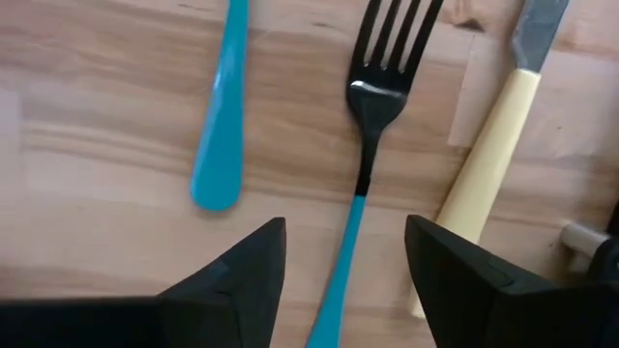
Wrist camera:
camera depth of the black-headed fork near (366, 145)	130 mm
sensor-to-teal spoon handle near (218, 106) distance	122 mm
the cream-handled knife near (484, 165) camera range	129 mm
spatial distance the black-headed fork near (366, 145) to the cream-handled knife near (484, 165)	49 mm
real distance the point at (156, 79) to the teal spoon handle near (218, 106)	26 mm
